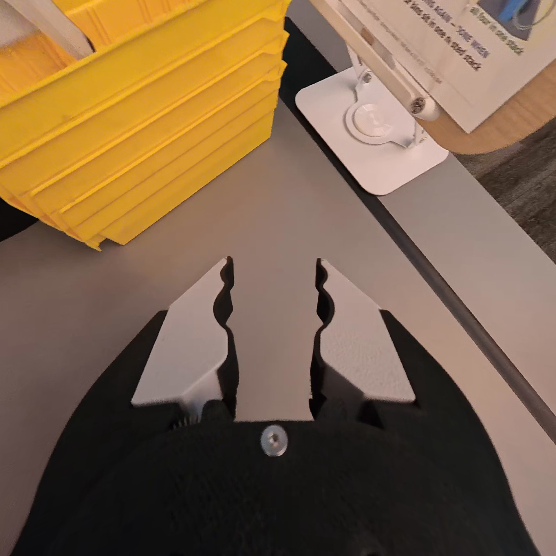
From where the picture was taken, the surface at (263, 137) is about 0.337 m away.
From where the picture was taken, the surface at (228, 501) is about 0.042 m away.
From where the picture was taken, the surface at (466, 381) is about 0.285 m away.
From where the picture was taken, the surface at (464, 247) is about 0.331 m away.
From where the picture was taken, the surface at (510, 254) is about 0.333 m away.
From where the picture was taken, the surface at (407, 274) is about 0.317 m away.
